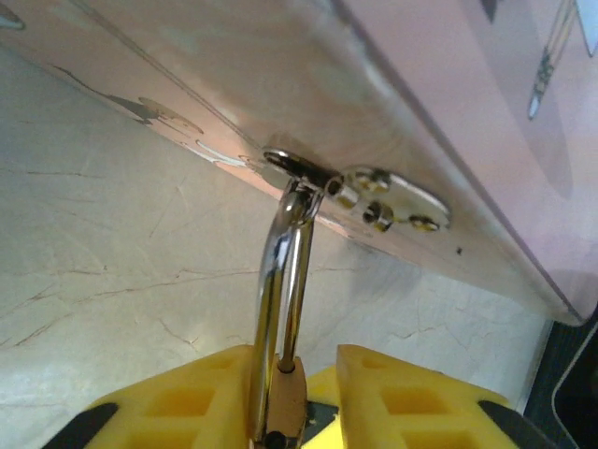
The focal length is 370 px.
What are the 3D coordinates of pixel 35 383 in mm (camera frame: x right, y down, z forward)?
(-68, 42, 96)

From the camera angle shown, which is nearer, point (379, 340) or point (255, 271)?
point (255, 271)

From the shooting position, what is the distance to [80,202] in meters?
0.094

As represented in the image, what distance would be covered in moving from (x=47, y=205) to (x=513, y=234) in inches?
4.01

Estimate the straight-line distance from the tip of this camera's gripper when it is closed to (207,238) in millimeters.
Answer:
51

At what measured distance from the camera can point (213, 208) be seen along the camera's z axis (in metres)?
0.120

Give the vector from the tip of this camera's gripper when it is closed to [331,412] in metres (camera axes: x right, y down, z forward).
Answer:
(0.011, 0.024, 0.023)

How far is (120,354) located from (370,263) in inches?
4.66

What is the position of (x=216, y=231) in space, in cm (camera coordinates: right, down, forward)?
(-2.6, 0.2, 12.2)

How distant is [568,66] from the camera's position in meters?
0.062

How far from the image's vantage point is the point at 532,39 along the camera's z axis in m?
0.050

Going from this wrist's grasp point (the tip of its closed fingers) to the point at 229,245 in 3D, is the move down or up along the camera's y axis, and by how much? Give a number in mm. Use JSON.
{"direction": "up", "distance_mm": 28}

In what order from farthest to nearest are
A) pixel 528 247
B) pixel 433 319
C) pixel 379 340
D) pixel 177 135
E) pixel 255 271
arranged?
pixel 433 319, pixel 379 340, pixel 255 271, pixel 177 135, pixel 528 247

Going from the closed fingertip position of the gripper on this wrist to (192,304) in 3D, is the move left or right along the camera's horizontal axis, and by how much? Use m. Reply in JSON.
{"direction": "left", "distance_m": 0.034}

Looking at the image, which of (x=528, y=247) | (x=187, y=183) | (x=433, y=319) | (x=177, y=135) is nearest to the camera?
(x=528, y=247)

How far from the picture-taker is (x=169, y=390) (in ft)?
0.228

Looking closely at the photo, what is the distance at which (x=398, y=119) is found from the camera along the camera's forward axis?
3.5 cm

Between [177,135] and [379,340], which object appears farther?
[379,340]

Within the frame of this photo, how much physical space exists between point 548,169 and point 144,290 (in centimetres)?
10.6

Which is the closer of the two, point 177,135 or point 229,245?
point 177,135

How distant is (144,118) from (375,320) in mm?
156

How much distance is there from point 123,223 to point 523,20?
0.099 metres

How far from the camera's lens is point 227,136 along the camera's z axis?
0.224 feet

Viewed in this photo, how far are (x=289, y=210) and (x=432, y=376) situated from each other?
43mm

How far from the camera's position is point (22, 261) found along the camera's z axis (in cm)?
8.9

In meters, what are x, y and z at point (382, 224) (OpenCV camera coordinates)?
(0.015, 0.000, 0.060)

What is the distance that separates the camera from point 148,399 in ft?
0.212
